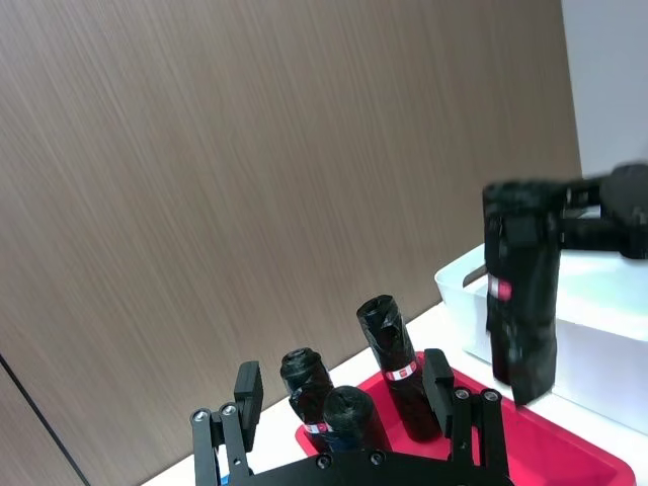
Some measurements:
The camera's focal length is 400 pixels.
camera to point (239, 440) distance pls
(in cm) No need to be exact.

15 centimeters

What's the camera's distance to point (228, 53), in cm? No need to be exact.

49 centimeters

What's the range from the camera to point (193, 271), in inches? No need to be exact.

20 inches

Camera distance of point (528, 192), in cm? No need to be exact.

25 centimeters

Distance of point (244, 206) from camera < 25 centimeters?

nope

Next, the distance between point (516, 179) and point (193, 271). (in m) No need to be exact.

0.60 meters

